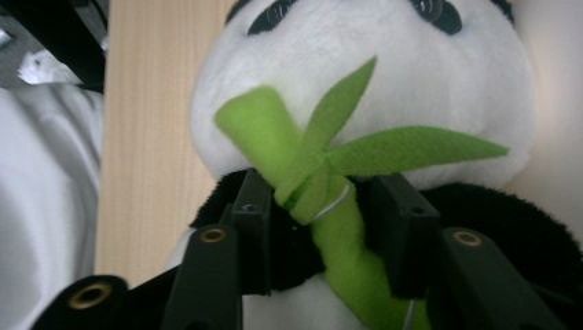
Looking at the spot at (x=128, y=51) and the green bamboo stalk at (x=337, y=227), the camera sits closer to the green bamboo stalk at (x=337, y=227).
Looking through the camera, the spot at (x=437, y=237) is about 7.0 cm away.
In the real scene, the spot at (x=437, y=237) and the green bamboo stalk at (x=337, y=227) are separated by 2.8 cm, point to point.
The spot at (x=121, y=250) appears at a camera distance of 17.2 cm.
